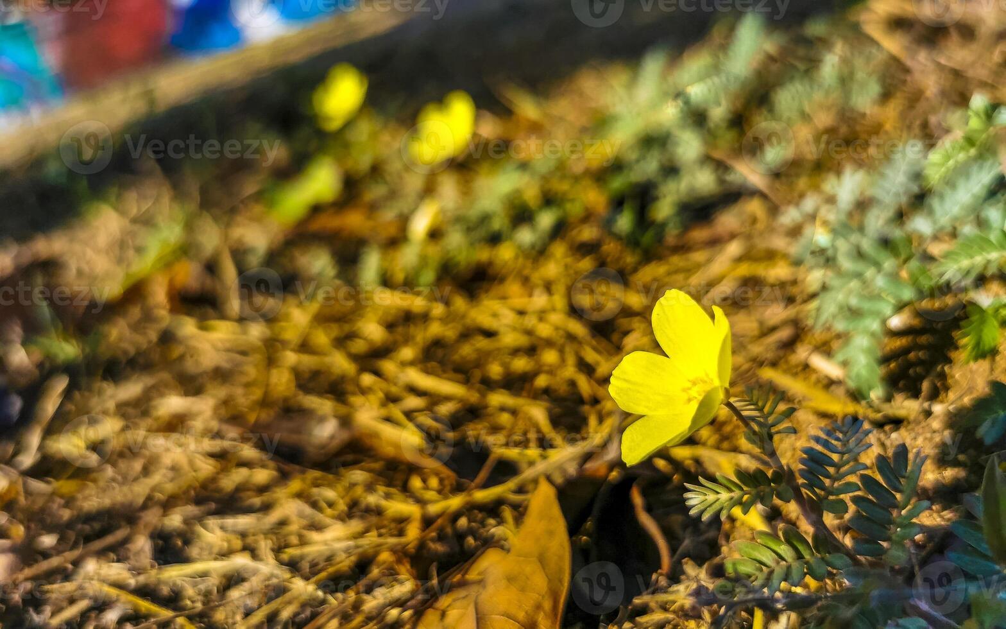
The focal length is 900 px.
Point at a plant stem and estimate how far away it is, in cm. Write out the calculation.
Location: (793, 486)
Edge pixels: (727, 400), (856, 561)
Span in the image = sqrt((856 - 727)^2 + (561 - 400)^2) = 206 px
Physical span ≈ 2.7 cm
Distance = focal length * physical span / span in the image = 900 * 2.7 / 206 = 11.8 cm
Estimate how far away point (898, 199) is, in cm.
15.4
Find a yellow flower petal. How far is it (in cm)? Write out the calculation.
Location: (668, 428)
Edge pixels: (622, 452), (722, 398)
Span in the image = sqrt((722 - 622)^2 + (452 - 398)^2) = 114 px
Physical span ≈ 1.5 cm
Distance = focal length * physical span / span in the image = 900 * 1.5 / 114 = 11.8 cm
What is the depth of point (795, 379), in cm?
15.6
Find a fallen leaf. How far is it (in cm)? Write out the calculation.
Location: (513, 577)
Edge pixels: (419, 628), (566, 525)
Span in the image = sqrt((566 - 419)^2 + (628 - 525)^2) = 179 px
Physical span ≈ 2.7 cm
Distance = focal length * physical span / span in the image = 900 * 2.7 / 179 = 13.6 cm
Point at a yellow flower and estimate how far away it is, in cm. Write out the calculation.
Location: (673, 377)
Edge pixels: (635, 463), (713, 306)
Span in the image = sqrt((713 - 635)^2 + (463 - 306)^2) = 175 px
Physical span ≈ 2.4 cm
Distance = focal length * physical span / span in the image = 900 * 2.4 / 175 = 12.3 cm
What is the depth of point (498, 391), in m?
0.183
